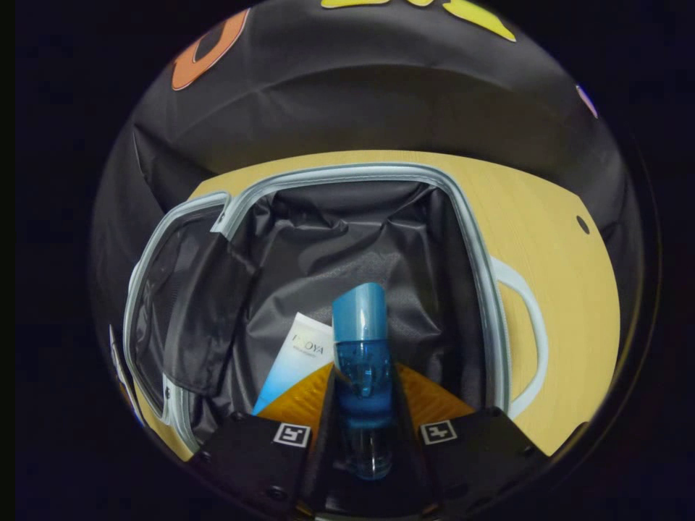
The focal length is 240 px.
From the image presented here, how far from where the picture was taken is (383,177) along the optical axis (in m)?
0.218

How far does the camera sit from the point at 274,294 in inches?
9.36

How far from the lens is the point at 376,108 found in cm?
34.0

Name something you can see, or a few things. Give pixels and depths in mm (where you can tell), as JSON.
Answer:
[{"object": "suitcase", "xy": [478, 274], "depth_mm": 138}, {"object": "blue bottle", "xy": [360, 339]}]

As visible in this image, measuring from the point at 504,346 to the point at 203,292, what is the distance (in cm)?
23.5

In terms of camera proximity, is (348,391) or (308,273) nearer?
(348,391)

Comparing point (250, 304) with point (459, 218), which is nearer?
point (459, 218)

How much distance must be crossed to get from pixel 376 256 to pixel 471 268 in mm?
112

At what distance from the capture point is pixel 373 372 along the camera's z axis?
10.3 centimetres

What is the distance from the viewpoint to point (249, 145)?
1.521 ft

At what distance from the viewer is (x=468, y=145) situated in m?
0.359

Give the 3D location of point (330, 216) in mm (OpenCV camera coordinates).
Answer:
(-21, -60, 269)

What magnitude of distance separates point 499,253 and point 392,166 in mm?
179

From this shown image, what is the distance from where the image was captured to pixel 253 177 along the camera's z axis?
17.40 inches

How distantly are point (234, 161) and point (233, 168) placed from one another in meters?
0.027

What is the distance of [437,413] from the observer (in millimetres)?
66

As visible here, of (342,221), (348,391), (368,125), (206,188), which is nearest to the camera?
(348,391)

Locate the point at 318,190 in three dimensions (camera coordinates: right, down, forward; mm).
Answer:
(-32, -87, 239)
